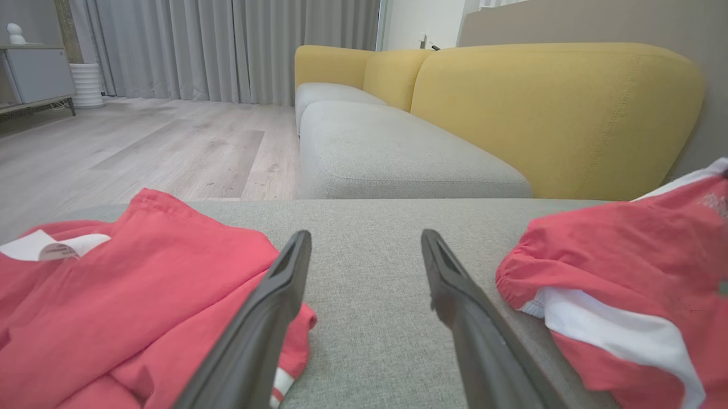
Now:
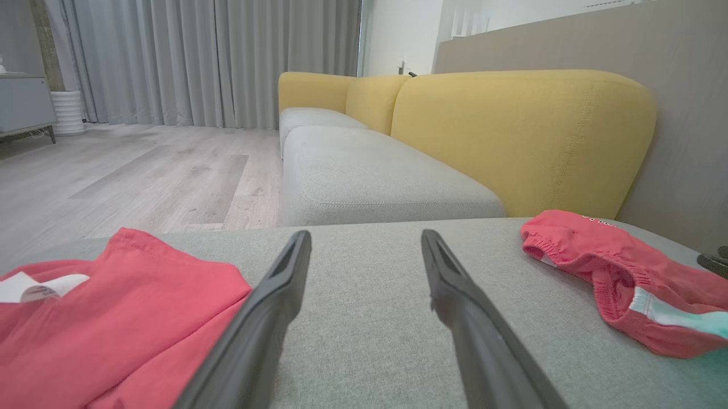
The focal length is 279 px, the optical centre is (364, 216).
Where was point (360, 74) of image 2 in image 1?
[379, 48]
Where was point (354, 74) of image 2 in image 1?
[372, 47]
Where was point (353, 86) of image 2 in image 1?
[372, 61]
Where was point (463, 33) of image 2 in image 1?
[492, 4]
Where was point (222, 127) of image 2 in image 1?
[238, 102]
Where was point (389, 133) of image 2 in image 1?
[408, 109]
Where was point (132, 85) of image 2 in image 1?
[149, 58]
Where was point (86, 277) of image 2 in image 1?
[107, 237]
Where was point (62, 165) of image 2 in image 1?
[83, 137]
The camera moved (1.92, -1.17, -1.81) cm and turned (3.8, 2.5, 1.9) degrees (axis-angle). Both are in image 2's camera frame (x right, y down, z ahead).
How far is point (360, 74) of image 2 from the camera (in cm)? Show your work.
In image 1: (379, 48)
Lens distortion: small
With the camera's turn undone = (379, 48) rotated by (-3.8, -2.5, -1.9) degrees = (361, 72)
Shift in y = 72 - 74 = -2 px, too small to triangulate
Depth by eye ≈ 326.9 cm
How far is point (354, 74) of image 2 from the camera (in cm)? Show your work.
In image 1: (372, 47)
Lens distortion: small
With the camera's turn undone = (372, 47) rotated by (-3.8, -2.5, -1.9) degrees = (355, 71)
Shift in y = 71 - 74 = -3 px, too small to triangulate
Depth by eye ≈ 334.6 cm
